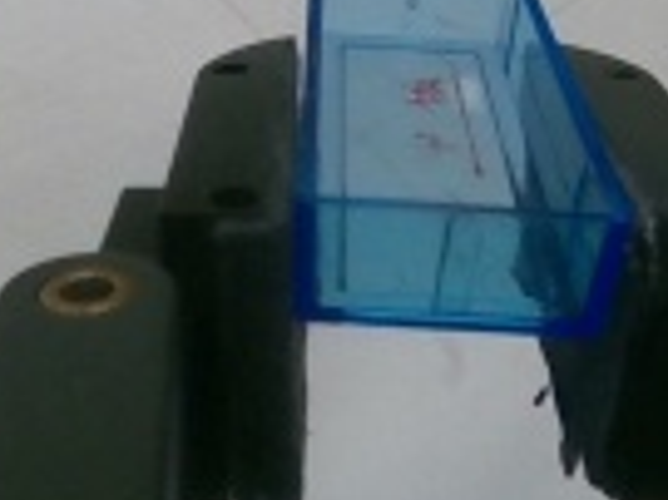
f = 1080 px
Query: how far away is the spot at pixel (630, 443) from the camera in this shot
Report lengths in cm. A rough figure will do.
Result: 9
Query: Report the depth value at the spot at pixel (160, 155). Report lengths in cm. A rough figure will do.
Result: 22
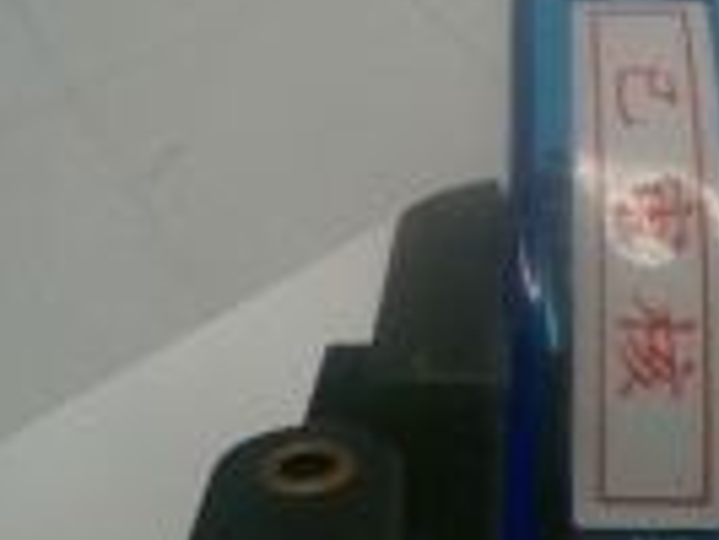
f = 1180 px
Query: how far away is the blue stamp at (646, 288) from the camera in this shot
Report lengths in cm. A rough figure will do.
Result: 9
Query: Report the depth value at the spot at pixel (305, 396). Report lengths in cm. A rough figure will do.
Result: 25
